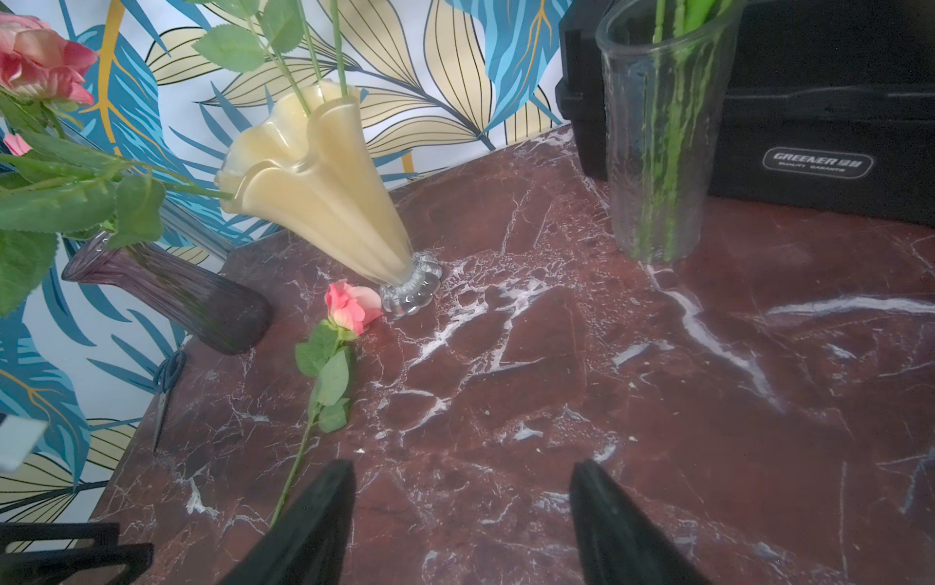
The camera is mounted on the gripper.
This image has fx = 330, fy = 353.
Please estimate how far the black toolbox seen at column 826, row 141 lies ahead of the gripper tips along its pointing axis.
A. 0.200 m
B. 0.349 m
A. 0.200 m

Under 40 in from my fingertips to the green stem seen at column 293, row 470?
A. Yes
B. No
A. Yes

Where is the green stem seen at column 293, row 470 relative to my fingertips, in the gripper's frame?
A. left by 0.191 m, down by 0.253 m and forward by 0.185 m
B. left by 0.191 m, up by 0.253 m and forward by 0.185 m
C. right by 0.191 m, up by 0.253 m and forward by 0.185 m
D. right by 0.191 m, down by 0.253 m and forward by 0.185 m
A. left by 0.191 m, down by 0.253 m and forward by 0.185 m

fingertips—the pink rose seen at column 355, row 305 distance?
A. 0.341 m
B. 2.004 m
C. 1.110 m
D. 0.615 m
A. 0.341 m

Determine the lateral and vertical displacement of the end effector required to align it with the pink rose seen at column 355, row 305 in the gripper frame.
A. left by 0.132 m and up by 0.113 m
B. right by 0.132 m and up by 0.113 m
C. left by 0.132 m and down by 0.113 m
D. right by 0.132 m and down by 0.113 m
C. left by 0.132 m and down by 0.113 m

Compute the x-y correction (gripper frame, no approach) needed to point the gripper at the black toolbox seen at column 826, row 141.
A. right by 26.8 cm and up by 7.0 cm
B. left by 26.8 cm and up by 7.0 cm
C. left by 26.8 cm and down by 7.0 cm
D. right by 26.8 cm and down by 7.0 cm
A. right by 26.8 cm and up by 7.0 cm

